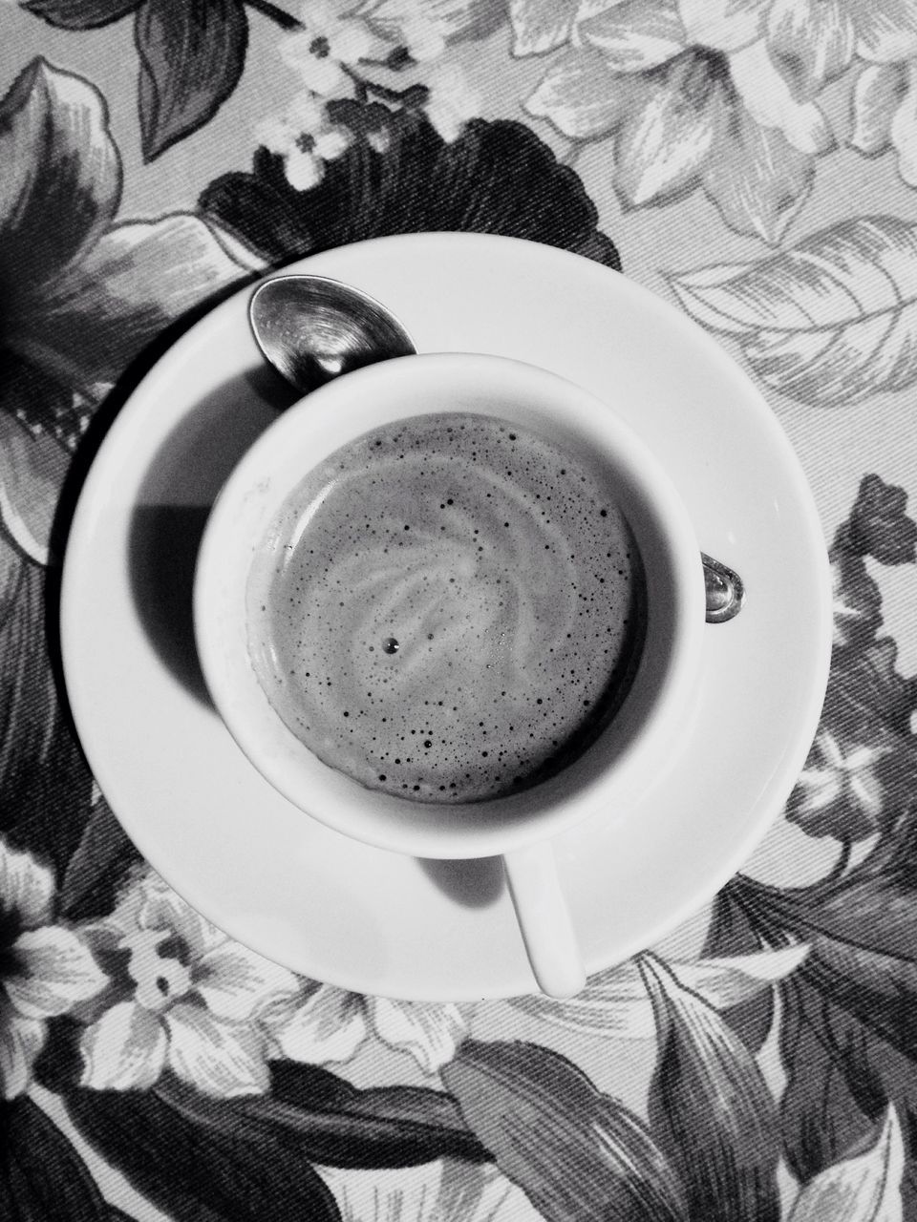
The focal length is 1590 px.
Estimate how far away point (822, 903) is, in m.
0.33
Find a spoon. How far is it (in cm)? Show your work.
Pixel: (366, 337)
Opposite edges: (256, 290), (743, 601)
Span in the image = √((743 − 256)² + (601 − 290)²) = 578 px
Physical span ≈ 10.8 cm
Distance = focal length × physical span / span in the image = 1590 × 10.8 / 578 = 29.7 cm
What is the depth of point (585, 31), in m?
0.32
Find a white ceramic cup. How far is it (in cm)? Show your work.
Pixel: (546, 798)
Opposite edges: (361, 373), (581, 984)
Span in the image = √((581 − 361)² + (984 − 373)²) = 649 px
Physical span ≈ 11.3 cm
Distance = focal length × physical span / span in the image = 1590 × 11.3 / 649 = 27.7 cm
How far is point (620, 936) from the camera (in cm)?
30.4
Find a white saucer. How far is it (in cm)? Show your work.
Pixel: (361, 881)
Opposite edges: (104, 784), (801, 478)
Span in the image = √((801 − 104)² + (784 − 478)²) = 761 px
Physical span ≈ 14.4 cm
Distance = focal length × physical span / span in the image = 1590 × 14.4 / 761 = 30.1 cm
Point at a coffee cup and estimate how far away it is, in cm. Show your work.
Pixel: (454, 618)
Opposite edges: (351, 373), (581, 984)
Span in the image = √((581 − 351)² + (984 − 373)²) = 653 px
Physical span ≈ 12.3 cm
Distance = focal length × physical span / span in the image = 1590 × 12.3 / 653 = 29.9 cm
